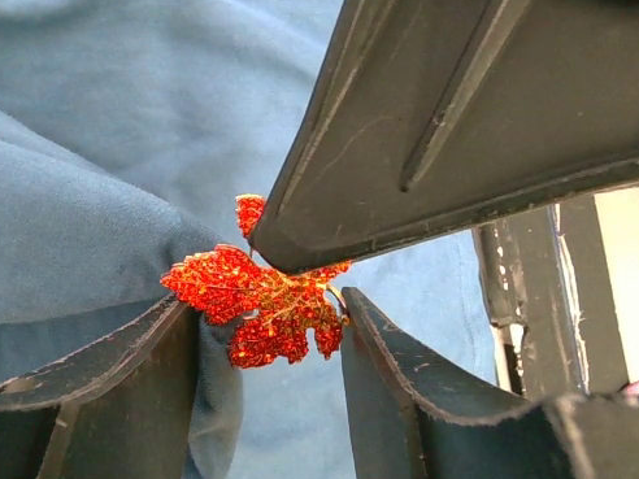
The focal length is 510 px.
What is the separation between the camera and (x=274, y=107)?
0.281m

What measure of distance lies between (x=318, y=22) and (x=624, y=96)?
0.250 metres

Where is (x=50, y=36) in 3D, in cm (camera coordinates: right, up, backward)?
(-12.4, 9.3, -22.6)

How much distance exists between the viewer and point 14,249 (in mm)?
156

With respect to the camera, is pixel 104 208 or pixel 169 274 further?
pixel 104 208

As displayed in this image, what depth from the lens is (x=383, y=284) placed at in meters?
0.308

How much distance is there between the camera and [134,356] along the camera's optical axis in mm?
90

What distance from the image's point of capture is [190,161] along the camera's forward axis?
25.4cm

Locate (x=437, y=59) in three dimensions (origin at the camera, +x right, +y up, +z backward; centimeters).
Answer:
(2.0, 3.1, -8.8)

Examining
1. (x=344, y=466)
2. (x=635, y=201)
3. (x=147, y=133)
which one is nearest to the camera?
(x=147, y=133)

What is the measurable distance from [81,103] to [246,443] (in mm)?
184

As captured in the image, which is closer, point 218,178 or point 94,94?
point 94,94

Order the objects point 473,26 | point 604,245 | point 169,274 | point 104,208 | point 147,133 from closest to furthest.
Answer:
point 473,26 < point 169,274 < point 104,208 < point 147,133 < point 604,245

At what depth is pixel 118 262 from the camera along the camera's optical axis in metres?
0.166

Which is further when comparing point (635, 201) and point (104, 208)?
point (635, 201)

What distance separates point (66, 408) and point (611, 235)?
0.456 meters

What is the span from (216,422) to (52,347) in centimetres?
10.9

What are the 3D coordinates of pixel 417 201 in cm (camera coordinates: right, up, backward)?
(1.7, 0.7, -9.1)

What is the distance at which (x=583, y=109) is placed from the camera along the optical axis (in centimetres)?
8.1

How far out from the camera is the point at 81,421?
0.061 metres

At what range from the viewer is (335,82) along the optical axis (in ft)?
0.304

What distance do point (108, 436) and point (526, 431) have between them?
57mm

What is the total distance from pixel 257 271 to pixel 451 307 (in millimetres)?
239
